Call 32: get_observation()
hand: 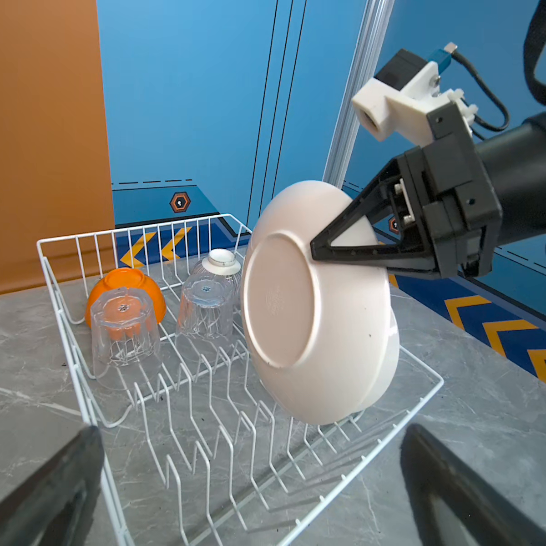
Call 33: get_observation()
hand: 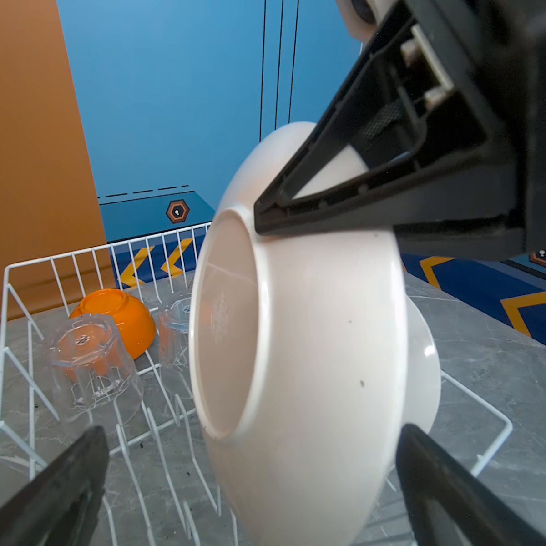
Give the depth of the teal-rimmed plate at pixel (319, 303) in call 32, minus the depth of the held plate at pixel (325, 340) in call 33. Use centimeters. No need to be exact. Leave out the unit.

13

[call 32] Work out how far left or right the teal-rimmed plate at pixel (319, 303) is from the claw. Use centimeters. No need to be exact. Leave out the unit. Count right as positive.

5

